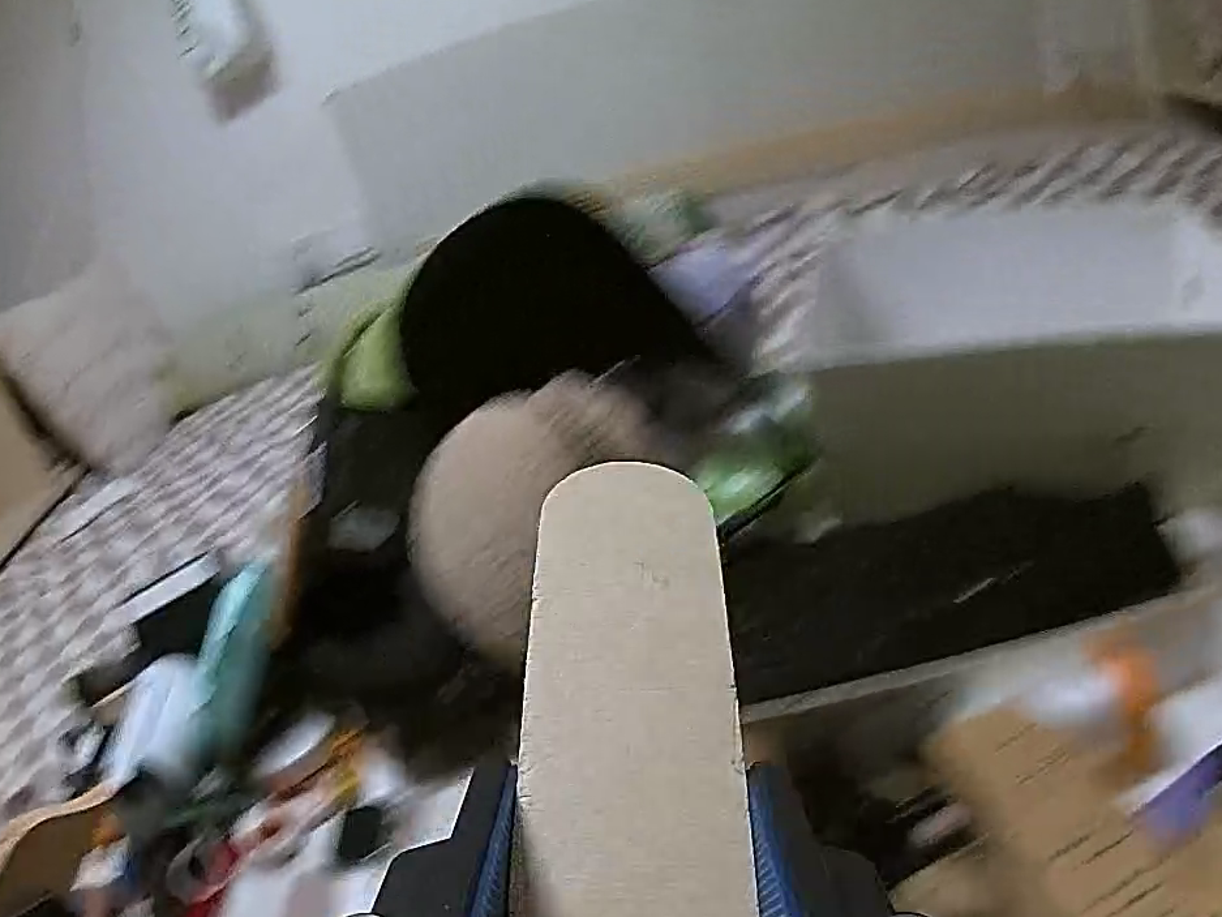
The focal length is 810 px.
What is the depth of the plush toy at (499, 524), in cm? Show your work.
True span ≈ 14.8 cm
Edges: (440, 613), (594, 382)
Span in pixels = √((594 - 440)² + (613 - 382)²) = 278 px
Depth = focal length × true span / span in pixels = 810 × 14.8 / 278 = 43.1 cm
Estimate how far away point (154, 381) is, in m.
1.129
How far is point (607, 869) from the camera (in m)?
0.103
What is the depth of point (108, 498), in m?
0.964
